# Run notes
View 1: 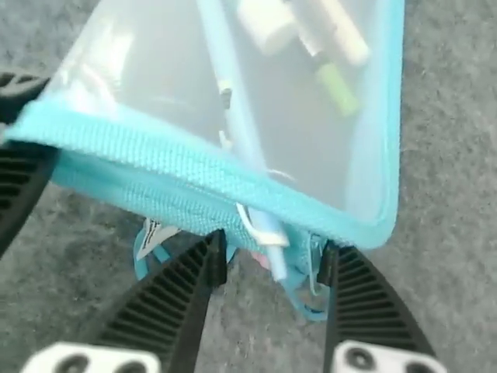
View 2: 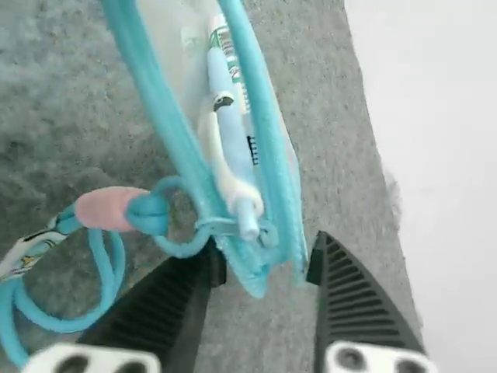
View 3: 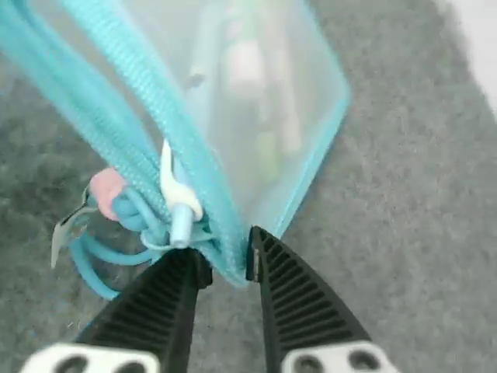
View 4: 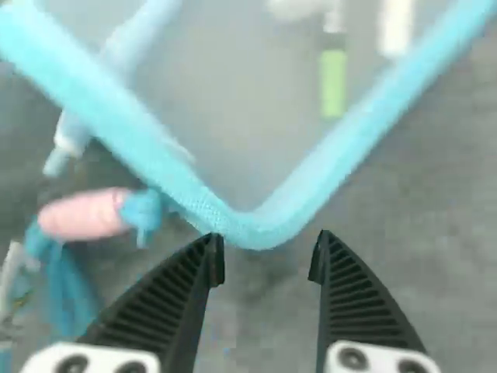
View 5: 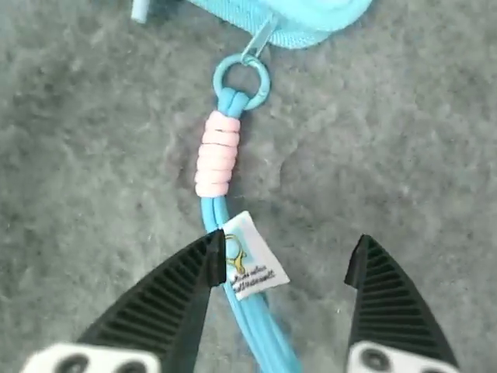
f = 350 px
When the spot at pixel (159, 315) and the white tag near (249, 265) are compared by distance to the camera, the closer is the spot at pixel (159, 315).
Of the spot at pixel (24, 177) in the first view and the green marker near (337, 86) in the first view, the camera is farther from the green marker near (337, 86) in the first view.
